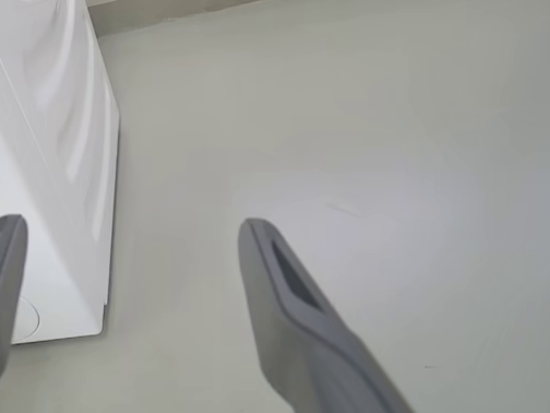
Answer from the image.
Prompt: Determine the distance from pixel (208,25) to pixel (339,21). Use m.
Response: 0.227 m

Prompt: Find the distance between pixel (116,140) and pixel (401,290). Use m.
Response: 0.385 m

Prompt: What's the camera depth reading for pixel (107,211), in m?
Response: 0.612 m

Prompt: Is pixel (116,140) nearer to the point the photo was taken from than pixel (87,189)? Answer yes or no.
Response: no

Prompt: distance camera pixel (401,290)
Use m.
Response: 0.553 m

